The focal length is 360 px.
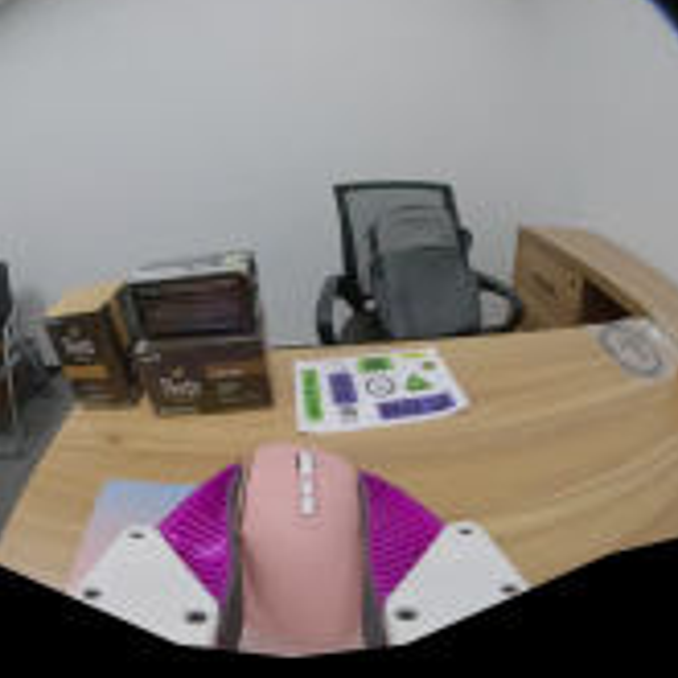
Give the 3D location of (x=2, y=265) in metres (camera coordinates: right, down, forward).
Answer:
(-1.595, -0.355, 1.110)

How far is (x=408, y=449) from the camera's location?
0.355 meters

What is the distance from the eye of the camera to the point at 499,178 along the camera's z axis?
1.470m

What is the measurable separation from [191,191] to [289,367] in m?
1.246

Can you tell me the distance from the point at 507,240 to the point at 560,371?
1400 millimetres

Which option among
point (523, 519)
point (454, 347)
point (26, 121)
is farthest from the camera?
point (26, 121)

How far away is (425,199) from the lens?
115.0 centimetres

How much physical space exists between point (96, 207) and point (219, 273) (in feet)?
4.950

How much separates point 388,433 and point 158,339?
0.273m

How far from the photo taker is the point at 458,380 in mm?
451

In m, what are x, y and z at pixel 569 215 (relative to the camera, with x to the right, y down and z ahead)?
(1.293, -0.653, 1.579)

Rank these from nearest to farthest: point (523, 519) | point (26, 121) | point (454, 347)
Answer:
point (523, 519), point (454, 347), point (26, 121)

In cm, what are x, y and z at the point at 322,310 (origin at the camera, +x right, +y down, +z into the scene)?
(-4.2, -7.6, 94.9)

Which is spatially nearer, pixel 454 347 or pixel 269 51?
pixel 454 347

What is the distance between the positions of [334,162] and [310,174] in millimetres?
118

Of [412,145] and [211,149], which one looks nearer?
[211,149]

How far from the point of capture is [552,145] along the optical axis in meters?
1.386

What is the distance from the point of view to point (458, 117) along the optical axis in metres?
1.315

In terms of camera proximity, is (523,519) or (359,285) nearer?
(523,519)

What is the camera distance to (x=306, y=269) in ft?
5.276

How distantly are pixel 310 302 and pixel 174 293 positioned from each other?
1356 millimetres

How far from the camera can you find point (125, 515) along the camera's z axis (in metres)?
0.269

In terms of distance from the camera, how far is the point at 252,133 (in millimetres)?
1284
